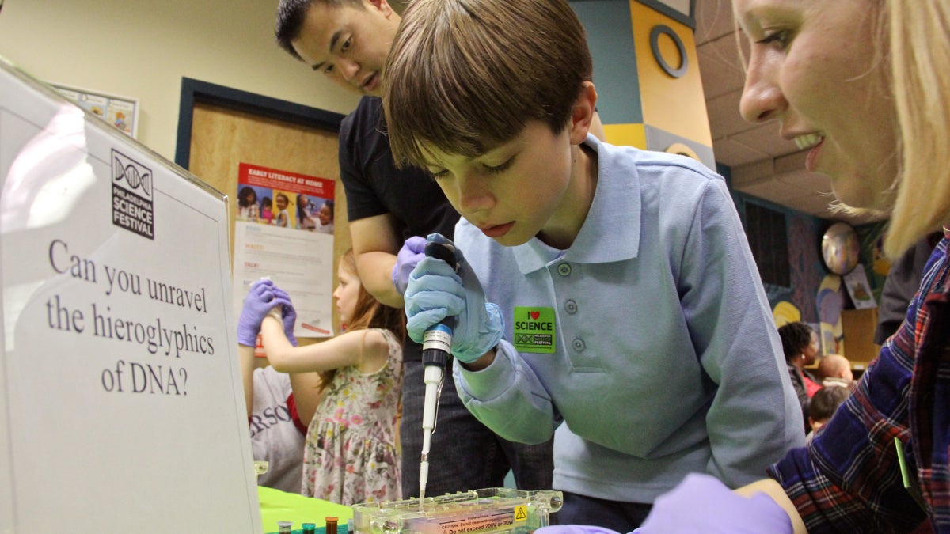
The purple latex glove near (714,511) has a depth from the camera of 29.7 inches.
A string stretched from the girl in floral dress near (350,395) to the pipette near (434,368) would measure 39.1 inches.
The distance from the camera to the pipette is 40.8 inches.
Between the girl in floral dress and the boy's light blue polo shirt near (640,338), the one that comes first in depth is the boy's light blue polo shirt.
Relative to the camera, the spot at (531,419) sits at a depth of 45.9 inches.
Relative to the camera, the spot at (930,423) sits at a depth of 31.2 inches.
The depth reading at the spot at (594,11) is 84.1 inches.
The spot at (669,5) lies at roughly 90.5 inches from the camera.
